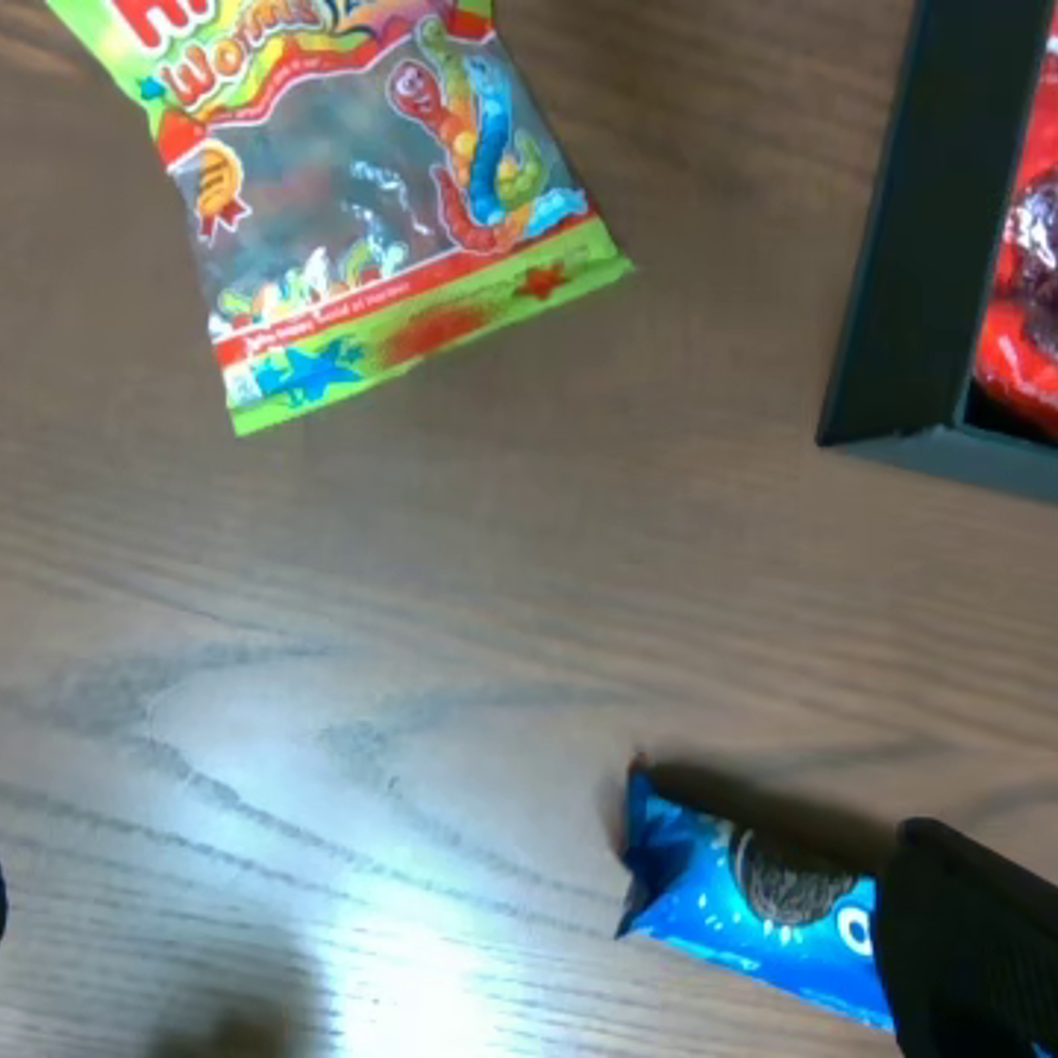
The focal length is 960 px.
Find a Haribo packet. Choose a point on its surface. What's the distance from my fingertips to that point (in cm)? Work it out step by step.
Where the fingertips would meet: at (420, 867), depth ≈ 9.5 cm
Haribo packet: at (395, 221), depth ≈ 30.3 cm
Ahead = object depth - fingertip depth = 30.3 - 9.5 = 20.8 cm
Right of the fingertips ≈ -1.0 cm
Down from the fingertips ≈ -13.1 cm
Straight-line distance = √(ahead² + right² + down²) = √(20.8² + (-1.0)² + (-13.1)²) = 24.6 cm
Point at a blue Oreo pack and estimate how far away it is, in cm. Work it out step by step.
Pixel: (765, 912)
Opposite edges: (737, 971), (781, 849)
Apparent size = √((781 - 737)² + (971 - 849)²) = 130 px
True size ≈ 4.2 cm
Depth = focal length · true size / apparent size = 960 · 4.2 / 130 = 31.0 cm
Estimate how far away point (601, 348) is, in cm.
33.6
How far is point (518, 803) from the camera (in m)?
0.338
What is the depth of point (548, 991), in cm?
34.0
